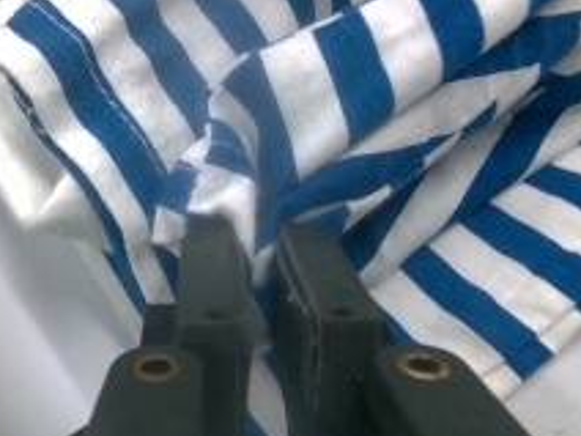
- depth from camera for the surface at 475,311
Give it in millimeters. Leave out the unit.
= 130
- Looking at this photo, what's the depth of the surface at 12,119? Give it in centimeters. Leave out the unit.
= 10.9
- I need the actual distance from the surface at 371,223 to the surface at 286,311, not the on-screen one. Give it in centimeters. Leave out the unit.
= 4.2
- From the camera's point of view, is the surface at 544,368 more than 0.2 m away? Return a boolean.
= false
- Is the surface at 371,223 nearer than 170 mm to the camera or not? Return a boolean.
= true
